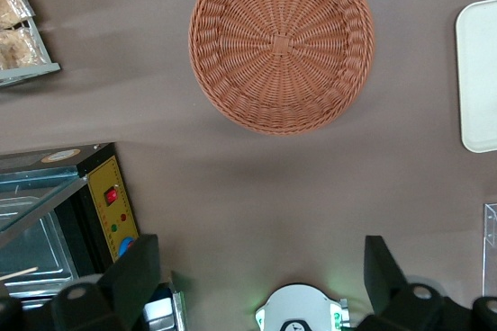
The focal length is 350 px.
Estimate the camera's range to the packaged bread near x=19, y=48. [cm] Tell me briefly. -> Somewhere near 57.0 cm.
